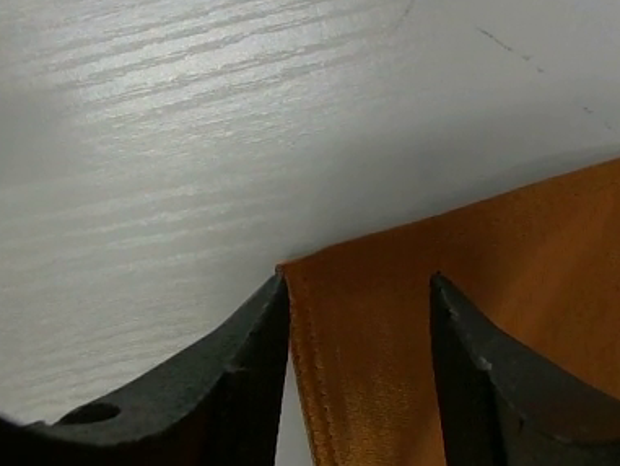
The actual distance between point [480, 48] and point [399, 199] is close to four centimetres.
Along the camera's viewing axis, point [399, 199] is seventeen centimetres out.
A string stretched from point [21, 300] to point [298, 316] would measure seven centimetres.
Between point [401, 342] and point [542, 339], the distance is four centimetres.
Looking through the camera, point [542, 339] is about seventeen centimetres away.
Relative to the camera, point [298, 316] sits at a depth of seventeen centimetres.
